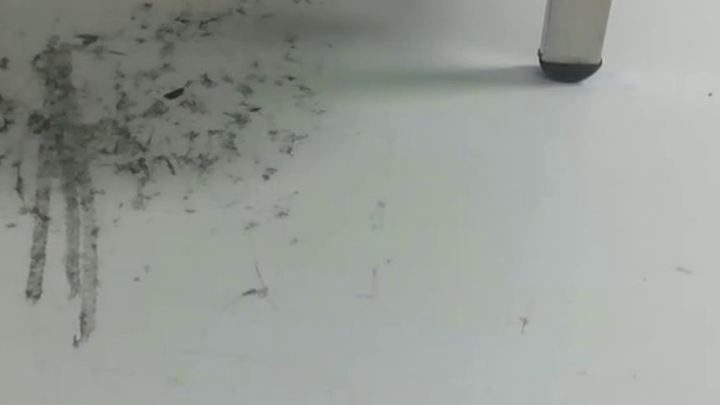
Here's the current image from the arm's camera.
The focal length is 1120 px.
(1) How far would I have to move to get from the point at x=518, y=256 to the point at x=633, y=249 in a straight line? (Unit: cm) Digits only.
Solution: 3.5
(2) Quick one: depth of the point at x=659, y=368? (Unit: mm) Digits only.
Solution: 295
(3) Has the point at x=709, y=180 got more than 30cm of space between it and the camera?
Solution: Yes.
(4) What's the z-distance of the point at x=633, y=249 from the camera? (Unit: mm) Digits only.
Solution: 332
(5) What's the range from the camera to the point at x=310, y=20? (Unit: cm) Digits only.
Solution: 42.9
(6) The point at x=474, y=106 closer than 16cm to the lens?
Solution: No.
